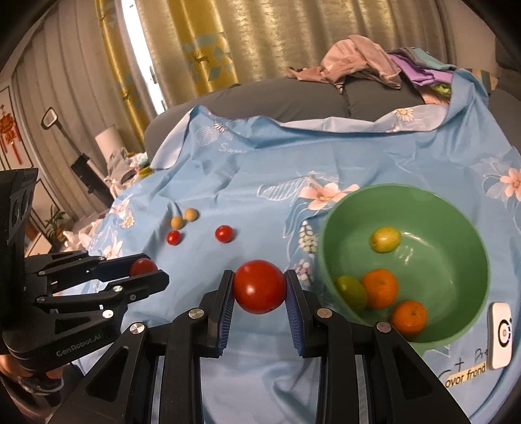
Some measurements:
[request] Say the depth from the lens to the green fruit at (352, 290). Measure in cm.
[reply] ~17.2 centimeters
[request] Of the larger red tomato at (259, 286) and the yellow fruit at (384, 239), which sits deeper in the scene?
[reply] the yellow fruit
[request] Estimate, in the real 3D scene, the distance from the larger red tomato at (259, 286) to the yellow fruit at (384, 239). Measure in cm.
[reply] ~20.3 centimeters
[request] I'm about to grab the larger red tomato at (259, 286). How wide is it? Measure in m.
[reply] ~0.029 meters
